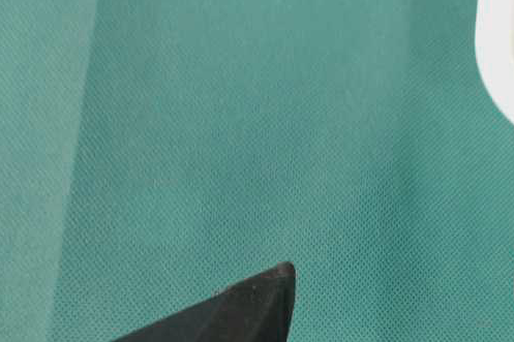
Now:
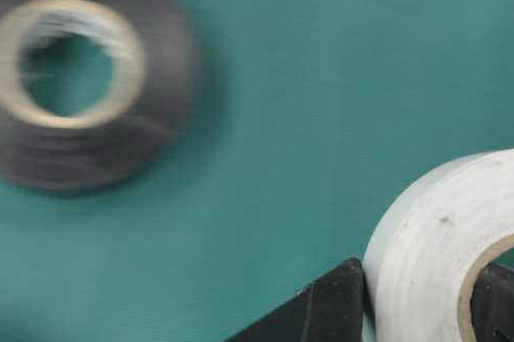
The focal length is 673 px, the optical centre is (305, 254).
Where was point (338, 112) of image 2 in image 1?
out of view
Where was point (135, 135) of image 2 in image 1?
out of view
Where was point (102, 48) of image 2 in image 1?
out of view
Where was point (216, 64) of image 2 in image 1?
out of view
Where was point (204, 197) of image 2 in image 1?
out of view
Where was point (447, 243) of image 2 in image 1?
out of view
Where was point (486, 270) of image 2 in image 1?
moved
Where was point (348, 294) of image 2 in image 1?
on the gripper
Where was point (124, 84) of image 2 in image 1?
out of view
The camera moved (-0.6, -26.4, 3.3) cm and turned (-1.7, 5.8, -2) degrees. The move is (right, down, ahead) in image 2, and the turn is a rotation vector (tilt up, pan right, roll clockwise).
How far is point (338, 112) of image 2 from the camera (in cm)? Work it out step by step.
Same point in image 1: out of view, so can't triangulate
Estimated depth: about 22.4 cm
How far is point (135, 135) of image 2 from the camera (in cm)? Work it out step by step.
Same point in image 1: out of view, so can't triangulate
Estimated depth: about 18.8 cm
